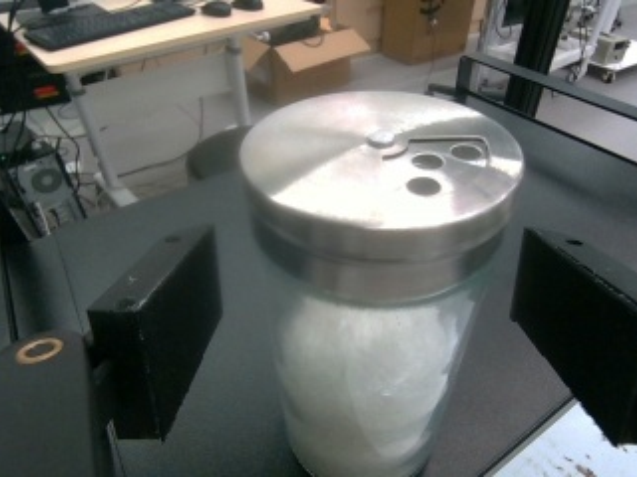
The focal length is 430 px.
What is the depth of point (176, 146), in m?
2.043
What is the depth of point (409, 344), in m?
0.077
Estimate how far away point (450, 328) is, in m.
0.080
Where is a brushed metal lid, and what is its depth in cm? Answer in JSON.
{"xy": [385, 171], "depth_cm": 6.8}
